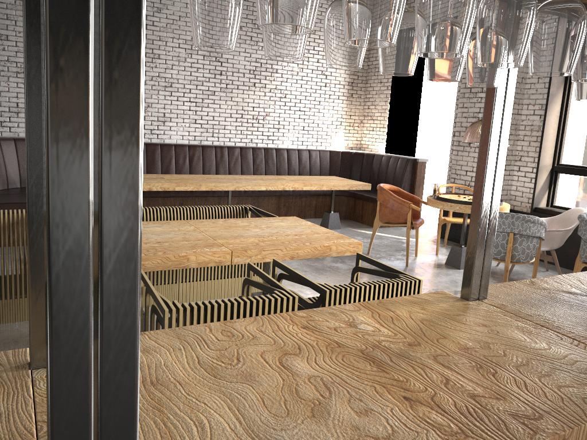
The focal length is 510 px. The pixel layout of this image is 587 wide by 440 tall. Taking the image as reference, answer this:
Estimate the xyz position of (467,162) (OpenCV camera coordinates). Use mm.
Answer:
(2498, -670, 7297)

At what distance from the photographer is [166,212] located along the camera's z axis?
184 inches

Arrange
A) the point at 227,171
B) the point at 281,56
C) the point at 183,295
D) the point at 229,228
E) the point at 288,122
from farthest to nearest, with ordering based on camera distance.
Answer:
1. the point at 288,122
2. the point at 227,171
3. the point at 183,295
4. the point at 229,228
5. the point at 281,56

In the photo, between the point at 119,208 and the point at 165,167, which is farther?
the point at 165,167

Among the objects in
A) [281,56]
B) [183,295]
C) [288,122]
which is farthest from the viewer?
[288,122]

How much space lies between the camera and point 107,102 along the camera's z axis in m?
0.44

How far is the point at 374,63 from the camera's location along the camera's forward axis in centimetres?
963

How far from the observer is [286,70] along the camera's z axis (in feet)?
29.6

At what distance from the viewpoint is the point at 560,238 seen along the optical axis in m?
5.53

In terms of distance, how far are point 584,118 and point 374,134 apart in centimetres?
391

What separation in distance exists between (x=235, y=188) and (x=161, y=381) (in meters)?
5.61

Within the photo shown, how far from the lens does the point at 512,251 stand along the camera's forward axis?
4578mm

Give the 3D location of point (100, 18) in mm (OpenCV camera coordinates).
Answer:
(-163, -161, 429)

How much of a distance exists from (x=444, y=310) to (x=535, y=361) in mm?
334

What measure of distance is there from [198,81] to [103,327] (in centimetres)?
825

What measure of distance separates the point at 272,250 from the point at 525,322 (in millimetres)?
1995

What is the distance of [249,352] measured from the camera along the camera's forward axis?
1.14 meters

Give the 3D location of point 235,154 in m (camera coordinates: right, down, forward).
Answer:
(-0.95, -0.90, 8.31)

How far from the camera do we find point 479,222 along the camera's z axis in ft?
5.09

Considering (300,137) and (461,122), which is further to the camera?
(300,137)

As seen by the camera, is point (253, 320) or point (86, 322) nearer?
point (86, 322)

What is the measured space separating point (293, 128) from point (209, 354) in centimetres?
839

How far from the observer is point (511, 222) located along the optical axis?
4.50 metres
